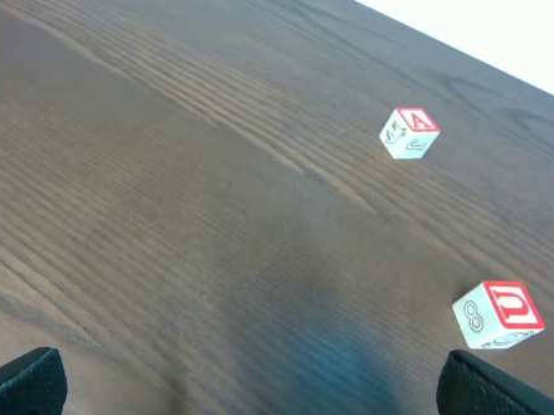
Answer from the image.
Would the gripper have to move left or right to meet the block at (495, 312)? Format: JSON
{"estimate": "right"}

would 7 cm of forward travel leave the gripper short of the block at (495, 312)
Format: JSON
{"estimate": true}

